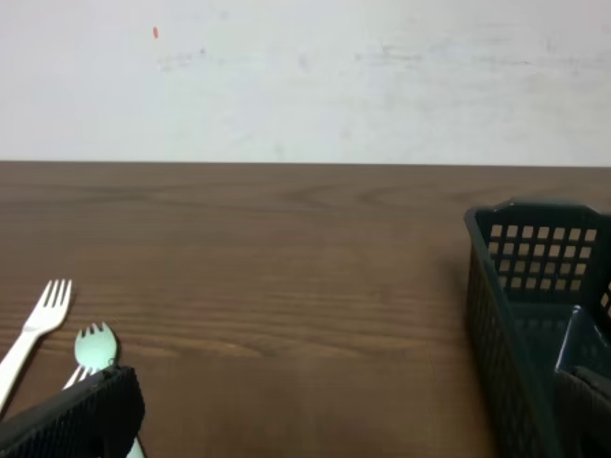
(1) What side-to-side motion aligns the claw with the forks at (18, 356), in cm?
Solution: left by 23.0 centimetres
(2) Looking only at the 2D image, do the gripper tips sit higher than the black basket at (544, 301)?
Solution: no
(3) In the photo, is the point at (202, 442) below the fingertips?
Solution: yes
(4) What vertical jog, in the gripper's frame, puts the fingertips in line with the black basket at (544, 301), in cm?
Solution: down by 14.1 centimetres
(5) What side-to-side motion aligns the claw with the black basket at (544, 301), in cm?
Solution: right by 17.0 centimetres
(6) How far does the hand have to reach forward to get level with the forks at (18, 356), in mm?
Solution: 171 millimetres
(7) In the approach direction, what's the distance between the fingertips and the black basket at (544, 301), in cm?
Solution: 23.7 centimetres
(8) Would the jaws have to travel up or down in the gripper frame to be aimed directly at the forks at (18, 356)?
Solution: down
